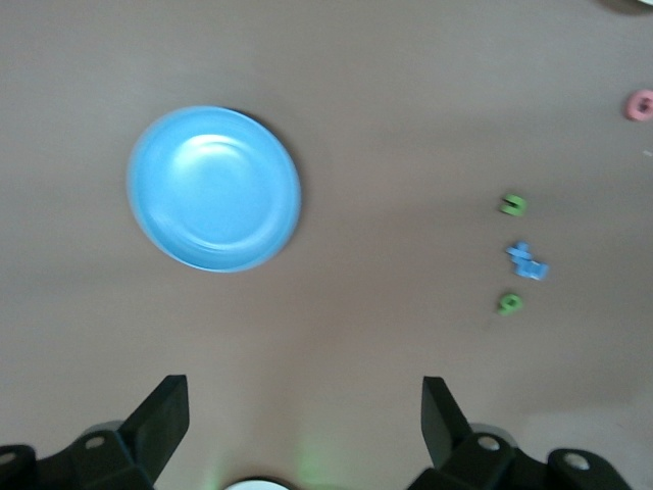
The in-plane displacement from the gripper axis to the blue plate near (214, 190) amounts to 0.134 m to the left and 0.106 m up.
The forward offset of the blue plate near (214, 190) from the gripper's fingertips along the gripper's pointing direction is 0.338 m.
